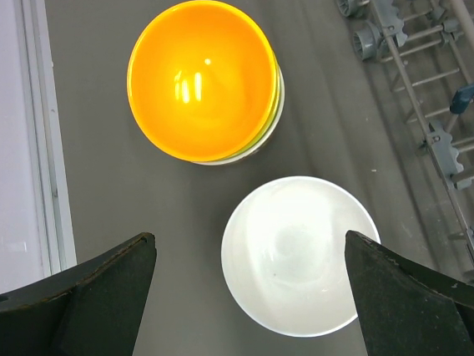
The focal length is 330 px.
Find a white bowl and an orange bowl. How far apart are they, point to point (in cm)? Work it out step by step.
White bowl: pixel (284, 263), depth ~ 29.8 cm
Orange bowl: pixel (202, 73), depth ~ 25.7 cm
Gap in the image plane ~ 17.3 cm
Depth gap = 29.8 - 25.7 = 4.1 cm
Straight-line distance = sqrt(gap in the image plane**2 + depth gap**2) = sqrt(17.3**2 + 4.1**2) = 17.8 cm
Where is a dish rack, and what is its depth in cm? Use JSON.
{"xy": [421, 17], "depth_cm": 30.6}
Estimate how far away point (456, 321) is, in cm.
6.7
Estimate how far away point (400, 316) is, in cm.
9.3
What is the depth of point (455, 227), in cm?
28.2
